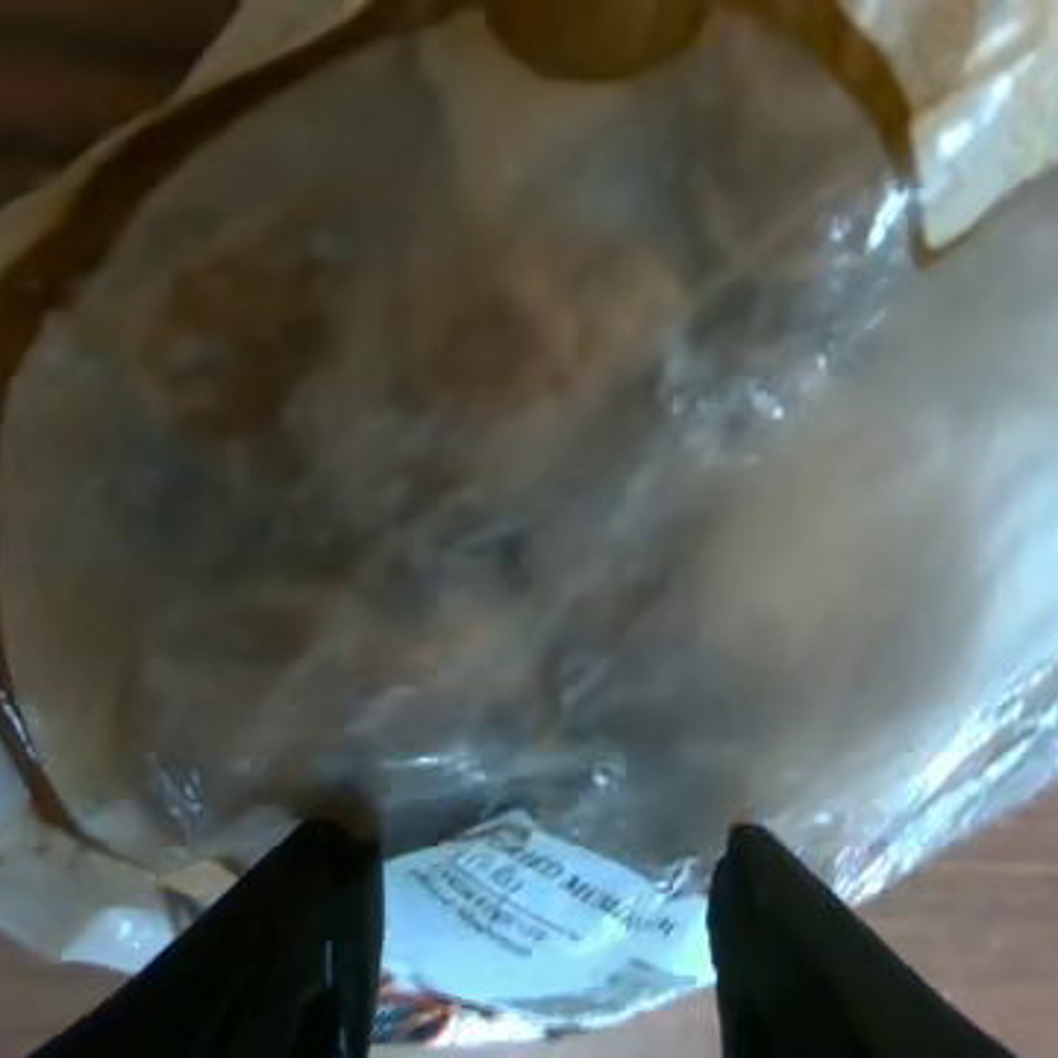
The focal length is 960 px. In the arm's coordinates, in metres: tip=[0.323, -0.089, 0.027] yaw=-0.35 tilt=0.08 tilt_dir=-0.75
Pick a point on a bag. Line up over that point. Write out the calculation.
Bag: pixel (592, 442)
Spot straight below the gripper: (523, 797)
Error right in the image: about 0.007 m
Error up in the image: about 0.038 m
Image right, in the arm's axes = (cos(yaw), sin(yaw)) = (cos(-0.35), sin(-0.35)) = (0.939, -0.343)
Image up, in the arm's axes = (-sin(yaw), cos(yaw)) = (0.343, 0.939)
Move = error right * image right + error up * image up = 0.007 * (0.939, -0.343) + 0.038 * (0.343, 0.939) = (0.020, 0.033) m
Target = tip + move = (0.323, -0.089) + (0.020, 0.033) = (0.343, -0.056) m
Distance to move = sqrt(0.020^2 + 0.033^2) = 0.039 m
Lined up already (within 0.02 m)? 0.039 >= 0.02, so no
